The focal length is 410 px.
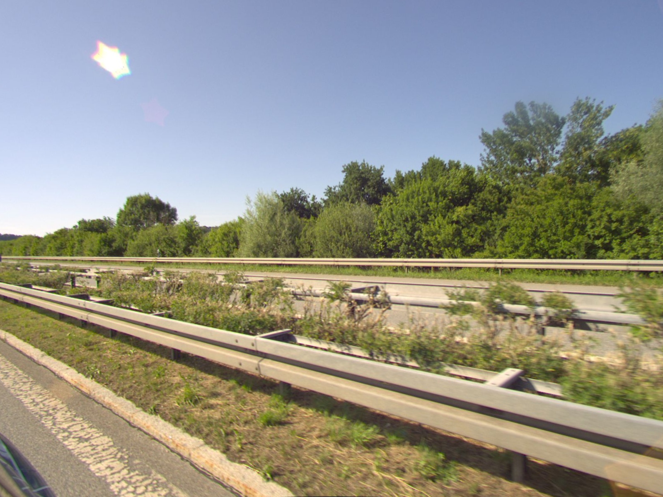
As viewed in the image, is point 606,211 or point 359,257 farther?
point 359,257

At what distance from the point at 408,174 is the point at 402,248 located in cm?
3082

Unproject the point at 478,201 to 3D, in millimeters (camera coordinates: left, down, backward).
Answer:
(-7265, -2264, -20333)

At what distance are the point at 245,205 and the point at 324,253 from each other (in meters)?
7.77

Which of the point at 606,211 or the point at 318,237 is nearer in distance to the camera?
the point at 606,211

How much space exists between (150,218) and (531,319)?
74.3 metres

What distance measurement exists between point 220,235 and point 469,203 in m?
21.3

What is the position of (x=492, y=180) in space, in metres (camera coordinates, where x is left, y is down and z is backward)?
(-8.06, -3.31, -20.63)

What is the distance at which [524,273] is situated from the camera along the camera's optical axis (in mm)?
17013

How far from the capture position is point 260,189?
28192 mm

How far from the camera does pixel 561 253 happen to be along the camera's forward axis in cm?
1617

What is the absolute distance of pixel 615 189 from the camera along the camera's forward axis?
1677 centimetres

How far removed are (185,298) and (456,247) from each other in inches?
539

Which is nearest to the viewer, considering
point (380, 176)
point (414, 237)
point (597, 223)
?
point (597, 223)

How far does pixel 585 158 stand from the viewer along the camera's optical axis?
2737 cm

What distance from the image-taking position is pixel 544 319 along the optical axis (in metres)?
3.25

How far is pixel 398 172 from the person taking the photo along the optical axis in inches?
2018

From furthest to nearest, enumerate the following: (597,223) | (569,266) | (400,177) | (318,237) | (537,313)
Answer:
(400,177), (318,237), (597,223), (569,266), (537,313)

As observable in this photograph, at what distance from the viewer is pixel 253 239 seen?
2770 centimetres

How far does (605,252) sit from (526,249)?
8.87 ft

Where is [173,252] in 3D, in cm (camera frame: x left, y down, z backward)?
(1547, 38, -4059)

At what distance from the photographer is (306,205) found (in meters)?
54.2

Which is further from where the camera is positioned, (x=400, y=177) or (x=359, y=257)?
(x=400, y=177)
